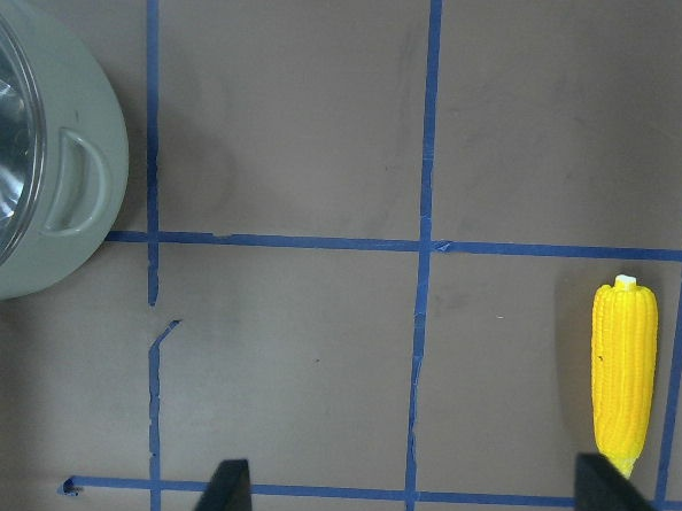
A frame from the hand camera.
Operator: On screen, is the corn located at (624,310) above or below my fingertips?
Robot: above
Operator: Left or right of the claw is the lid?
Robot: left
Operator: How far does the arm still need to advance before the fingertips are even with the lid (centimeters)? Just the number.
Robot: 27.2
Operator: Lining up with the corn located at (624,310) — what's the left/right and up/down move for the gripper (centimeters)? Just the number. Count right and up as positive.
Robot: (19.3, 0.2)
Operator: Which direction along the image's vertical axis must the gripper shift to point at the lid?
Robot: up
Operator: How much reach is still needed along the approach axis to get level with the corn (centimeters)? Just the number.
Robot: 27.8
